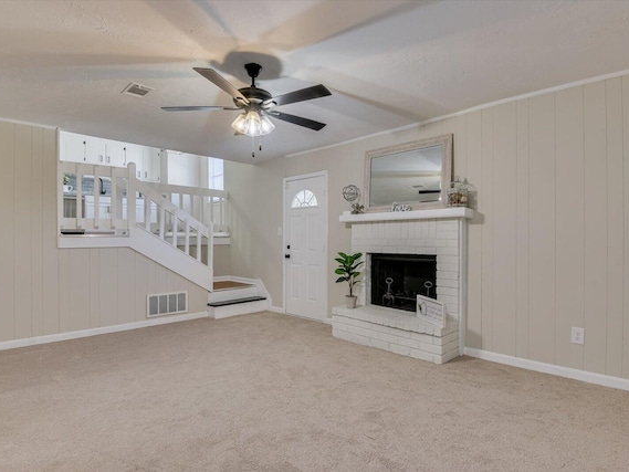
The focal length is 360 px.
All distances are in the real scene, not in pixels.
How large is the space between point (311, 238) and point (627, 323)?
3495 millimetres

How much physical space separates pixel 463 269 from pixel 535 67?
5.97 feet

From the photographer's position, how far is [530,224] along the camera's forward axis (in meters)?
3.19

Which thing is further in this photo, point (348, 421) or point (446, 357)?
point (446, 357)

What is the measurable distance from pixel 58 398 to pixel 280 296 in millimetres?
3297

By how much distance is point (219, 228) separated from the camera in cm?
660

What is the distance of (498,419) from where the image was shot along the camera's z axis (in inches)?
88.5

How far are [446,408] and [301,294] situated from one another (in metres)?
3.10

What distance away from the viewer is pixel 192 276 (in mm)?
5238

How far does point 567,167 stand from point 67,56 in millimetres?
3865

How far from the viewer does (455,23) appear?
210 centimetres

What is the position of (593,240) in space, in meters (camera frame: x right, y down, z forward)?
(2.22, 0.04, 2.86)

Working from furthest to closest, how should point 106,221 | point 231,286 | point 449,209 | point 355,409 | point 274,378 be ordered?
point 231,286 > point 106,221 > point 449,209 > point 274,378 > point 355,409

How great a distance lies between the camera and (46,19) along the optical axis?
2076 millimetres

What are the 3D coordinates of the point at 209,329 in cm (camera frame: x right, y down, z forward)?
(-131, 117, 457)

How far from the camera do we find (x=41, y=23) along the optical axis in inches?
83.3

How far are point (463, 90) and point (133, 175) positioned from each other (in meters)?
3.96

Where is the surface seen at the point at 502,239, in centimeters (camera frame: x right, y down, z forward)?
(175, 3, 335)

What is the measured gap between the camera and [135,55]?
2.49 metres

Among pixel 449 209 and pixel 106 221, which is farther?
pixel 106 221

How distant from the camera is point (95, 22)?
2112 mm

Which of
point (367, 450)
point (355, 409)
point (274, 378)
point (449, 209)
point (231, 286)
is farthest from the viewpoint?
point (231, 286)

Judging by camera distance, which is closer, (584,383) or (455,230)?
(584,383)
